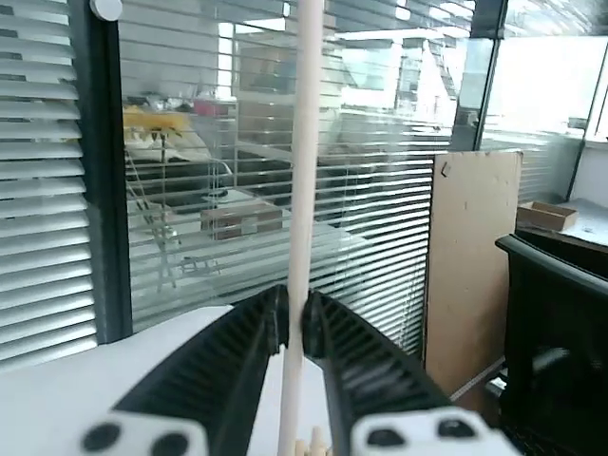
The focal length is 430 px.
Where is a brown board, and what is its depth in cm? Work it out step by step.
Location: (476, 184)
Edges: (462, 386), (478, 153)
Span in pixels = √((478 - 462)² + (386 - 153)²) = 234 px
Physical span ≈ 66.7 cm
Depth = focal length · physical span / span in pixels = 430 · 66.7 / 234 = 122.6 cm
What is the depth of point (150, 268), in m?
0.660
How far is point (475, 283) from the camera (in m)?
1.207
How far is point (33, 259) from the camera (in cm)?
53.6
